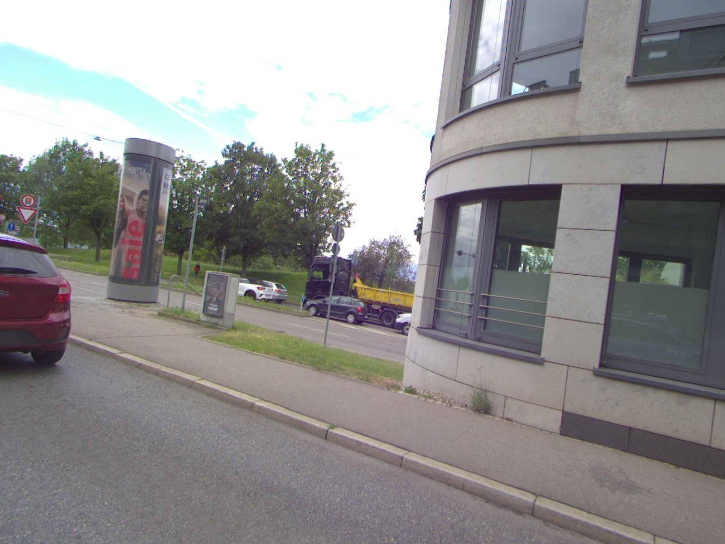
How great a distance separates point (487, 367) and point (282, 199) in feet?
93.0

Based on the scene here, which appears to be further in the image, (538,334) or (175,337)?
(175,337)

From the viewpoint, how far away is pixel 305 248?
34.3 meters

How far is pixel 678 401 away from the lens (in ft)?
14.4

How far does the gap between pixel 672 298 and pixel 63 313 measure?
6.79 meters

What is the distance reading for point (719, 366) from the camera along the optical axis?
439 cm

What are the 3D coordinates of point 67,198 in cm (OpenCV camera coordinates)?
(-2596, -617, 4051)

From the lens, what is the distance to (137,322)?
31.1 ft

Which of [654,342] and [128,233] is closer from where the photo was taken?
[654,342]

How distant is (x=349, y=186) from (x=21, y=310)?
95.3 feet

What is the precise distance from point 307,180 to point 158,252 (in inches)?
711

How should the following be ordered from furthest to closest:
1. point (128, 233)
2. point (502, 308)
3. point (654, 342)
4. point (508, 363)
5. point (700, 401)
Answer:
1. point (128, 233)
2. point (502, 308)
3. point (508, 363)
4. point (654, 342)
5. point (700, 401)

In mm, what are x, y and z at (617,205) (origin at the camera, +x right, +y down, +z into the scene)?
(2792, -699, 4829)

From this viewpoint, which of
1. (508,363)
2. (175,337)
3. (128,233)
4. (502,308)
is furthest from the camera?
(128,233)

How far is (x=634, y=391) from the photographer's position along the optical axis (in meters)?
4.61

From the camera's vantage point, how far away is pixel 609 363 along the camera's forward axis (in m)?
4.90

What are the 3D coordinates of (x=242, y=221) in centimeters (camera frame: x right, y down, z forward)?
(-1065, -426, 4023)

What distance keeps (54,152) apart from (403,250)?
4454cm

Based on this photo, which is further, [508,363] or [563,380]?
[508,363]

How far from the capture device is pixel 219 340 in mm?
8451

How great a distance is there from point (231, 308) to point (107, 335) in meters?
2.78

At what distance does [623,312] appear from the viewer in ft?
16.1

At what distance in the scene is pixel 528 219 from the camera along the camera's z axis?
866 cm
